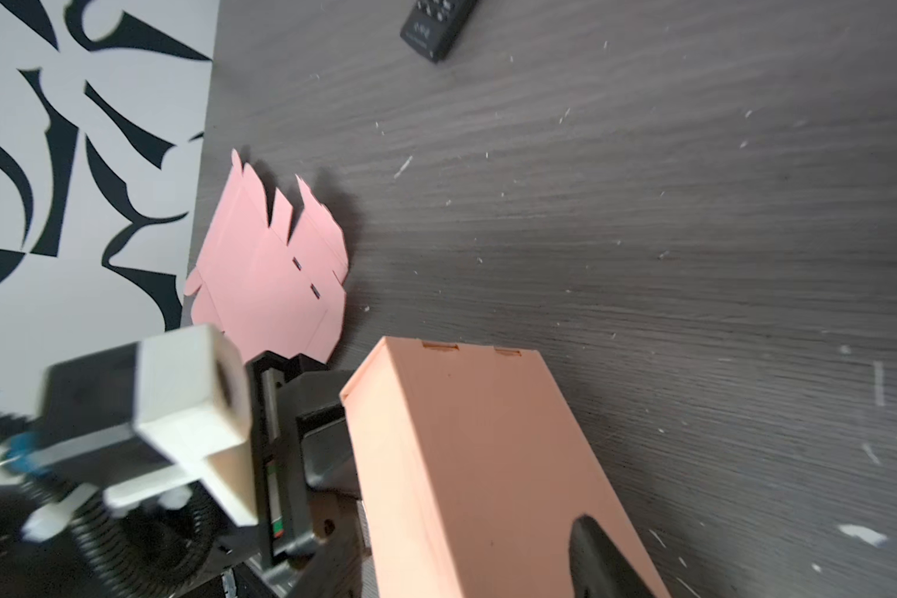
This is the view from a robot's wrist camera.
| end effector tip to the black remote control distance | 31.5cm |
